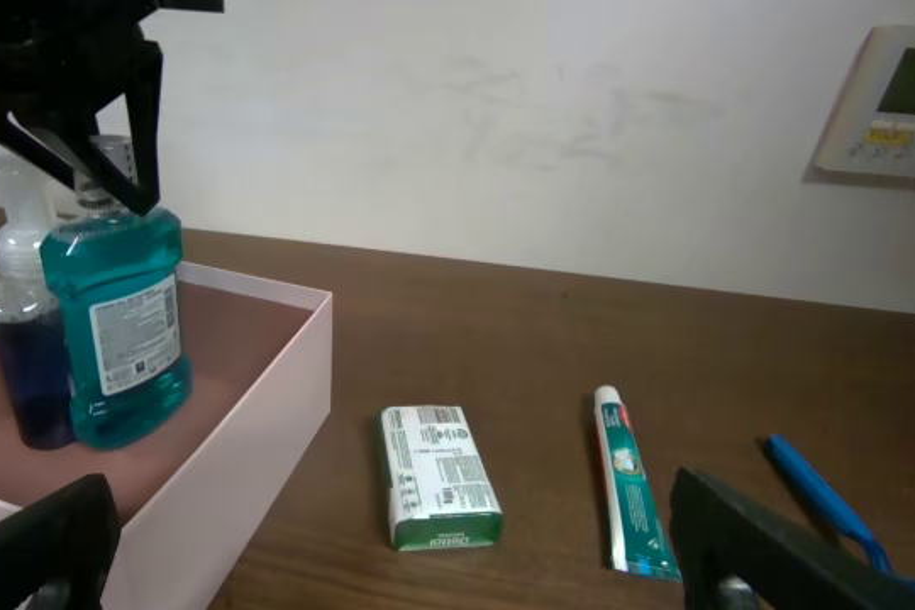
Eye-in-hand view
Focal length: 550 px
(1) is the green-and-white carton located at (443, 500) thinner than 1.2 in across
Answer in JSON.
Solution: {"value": false}
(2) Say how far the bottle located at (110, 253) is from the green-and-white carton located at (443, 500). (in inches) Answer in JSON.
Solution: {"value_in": 8}
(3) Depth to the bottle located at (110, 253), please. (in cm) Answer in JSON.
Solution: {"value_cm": 27}
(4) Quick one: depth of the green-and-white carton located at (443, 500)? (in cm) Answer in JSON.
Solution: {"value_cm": 28}
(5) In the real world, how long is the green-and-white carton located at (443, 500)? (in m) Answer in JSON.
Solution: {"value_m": 0.09}
